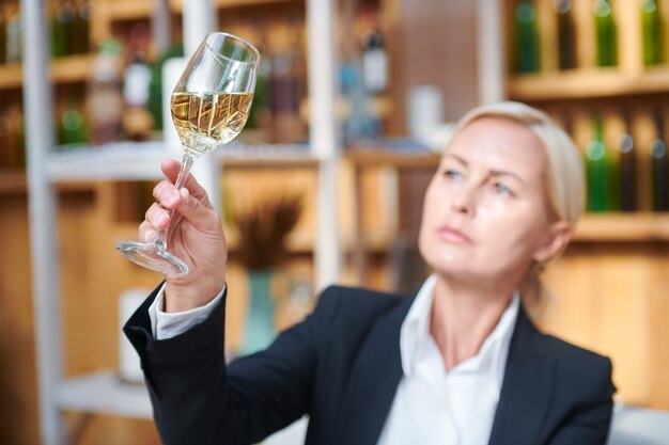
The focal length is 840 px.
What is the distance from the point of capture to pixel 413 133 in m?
2.47

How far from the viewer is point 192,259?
35.6 inches

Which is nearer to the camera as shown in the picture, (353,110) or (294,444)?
(294,444)

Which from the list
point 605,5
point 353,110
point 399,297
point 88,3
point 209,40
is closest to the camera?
point 209,40

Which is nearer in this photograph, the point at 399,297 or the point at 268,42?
the point at 399,297

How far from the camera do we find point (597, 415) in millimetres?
1230

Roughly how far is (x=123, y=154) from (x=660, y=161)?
64.1 inches

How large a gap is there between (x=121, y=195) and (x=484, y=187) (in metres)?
1.99

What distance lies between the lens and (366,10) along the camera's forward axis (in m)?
2.81

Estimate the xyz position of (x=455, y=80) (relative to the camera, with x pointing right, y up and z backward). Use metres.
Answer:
(0.38, 0.45, -2.63)

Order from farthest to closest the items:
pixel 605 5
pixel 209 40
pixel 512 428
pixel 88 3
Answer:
pixel 88 3, pixel 605 5, pixel 512 428, pixel 209 40

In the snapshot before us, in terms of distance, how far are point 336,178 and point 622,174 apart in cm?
109

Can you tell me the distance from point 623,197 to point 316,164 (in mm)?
1124

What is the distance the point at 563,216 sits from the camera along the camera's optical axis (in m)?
1.38

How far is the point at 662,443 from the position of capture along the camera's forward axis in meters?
1.33

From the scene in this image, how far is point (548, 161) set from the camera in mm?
1345

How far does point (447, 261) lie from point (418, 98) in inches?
49.3

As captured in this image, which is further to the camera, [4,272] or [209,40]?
[4,272]

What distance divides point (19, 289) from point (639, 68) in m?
2.51

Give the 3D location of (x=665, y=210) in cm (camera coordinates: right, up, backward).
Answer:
(98, 3, -248)

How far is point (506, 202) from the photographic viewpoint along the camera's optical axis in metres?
1.30

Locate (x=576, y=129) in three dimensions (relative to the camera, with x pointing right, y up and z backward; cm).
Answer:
(78, 30, -270)

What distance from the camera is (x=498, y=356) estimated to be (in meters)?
1.29
